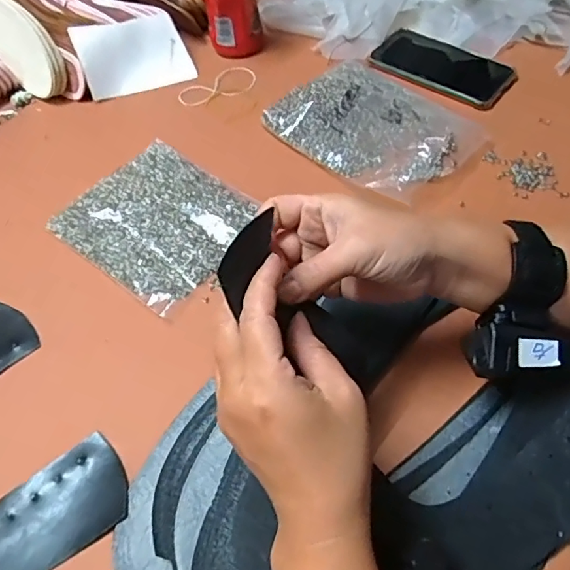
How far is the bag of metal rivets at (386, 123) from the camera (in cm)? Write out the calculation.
Edge pixels: (291, 89), (450, 174)
Physical span ~ 19.0 cm
Span in pixels = sqrt((450 - 291)**2 + (174 - 89)**2) = 180 px
Focal length ~ 520 px
Depth = focal length * physical span / span in pixels = 520 * 19.0 / 180 = 54.9 cm
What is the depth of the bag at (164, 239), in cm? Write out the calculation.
Edge pixels: (95, 183), (215, 275)
Physical span ~ 14.5 cm
Span in pixels = sqrt((215 - 95)**2 + (275 - 183)**2) = 151 px
Depth = focal length * physical span / span in pixels = 520 * 14.5 / 151 = 49.9 cm
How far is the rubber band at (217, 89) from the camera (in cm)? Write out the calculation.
Edge pixels: (179, 102), (254, 72)
Physical span ~ 9.9 cm
Span in pixels = sqrt((254 - 179)**2 + (102 - 72)**2) = 81 px
Depth = focal length * physical span / span in pixels = 520 * 9.9 / 81 = 63.6 cm
